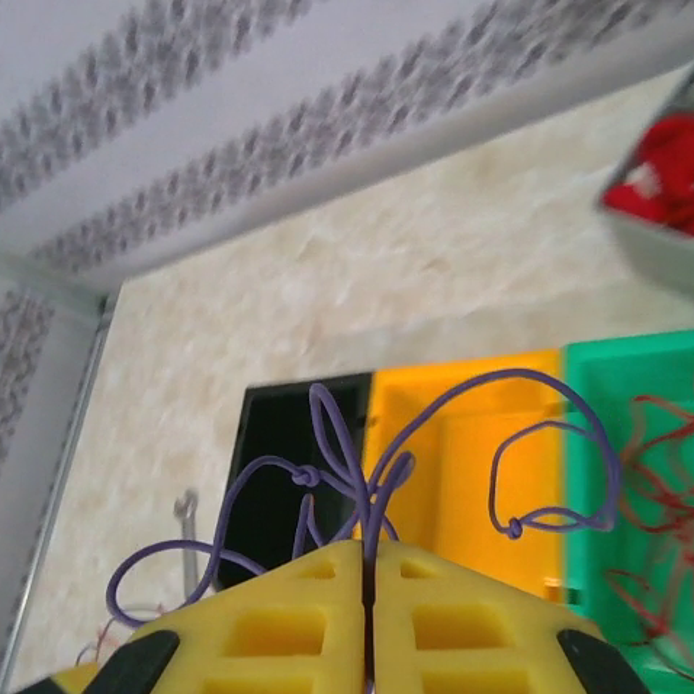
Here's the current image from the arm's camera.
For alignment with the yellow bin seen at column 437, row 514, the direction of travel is right.
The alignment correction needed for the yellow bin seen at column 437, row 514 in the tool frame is 0.05 metres right and 0.19 metres down.
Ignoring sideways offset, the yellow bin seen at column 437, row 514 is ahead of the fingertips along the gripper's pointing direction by 0.23 metres.
